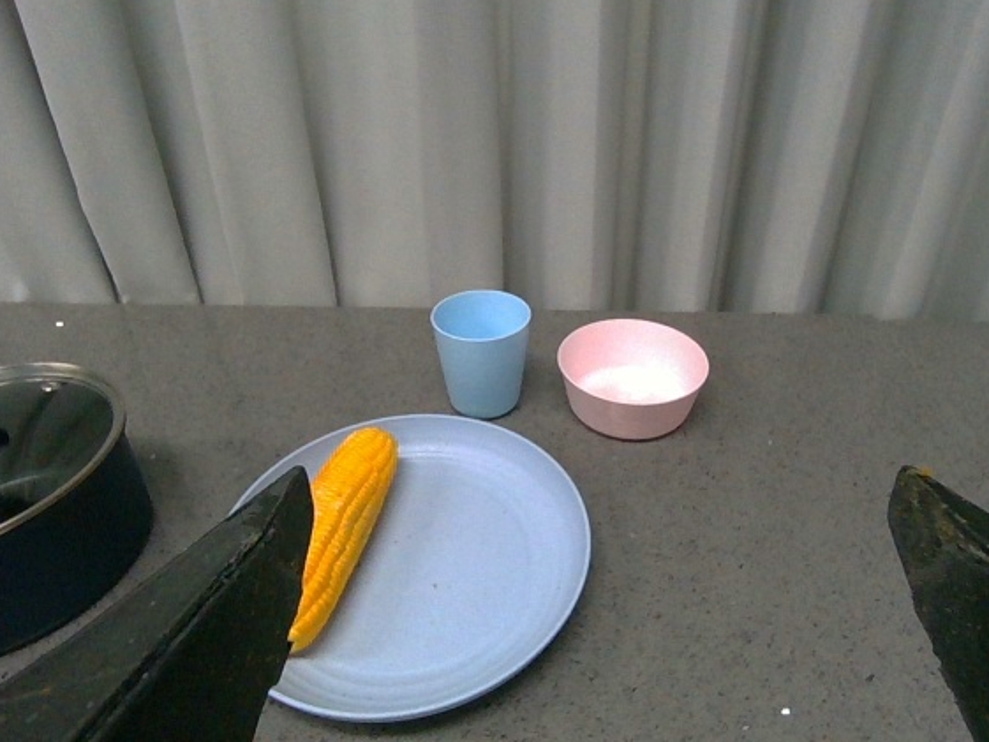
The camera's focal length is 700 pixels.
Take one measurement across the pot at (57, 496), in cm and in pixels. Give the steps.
Real size ≈ 16.9 cm
Edge pixels: (59, 365), (59, 626)
Apparent size = 626 - 365 = 261 px
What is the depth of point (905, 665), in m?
0.378
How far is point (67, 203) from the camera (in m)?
0.664
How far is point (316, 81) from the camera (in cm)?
61.8
